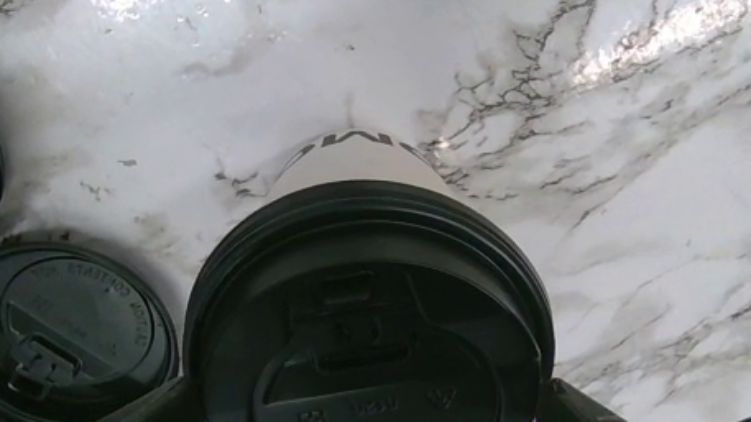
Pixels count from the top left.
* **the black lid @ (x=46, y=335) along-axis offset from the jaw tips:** 7.8 centimeters
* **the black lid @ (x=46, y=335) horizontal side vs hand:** left
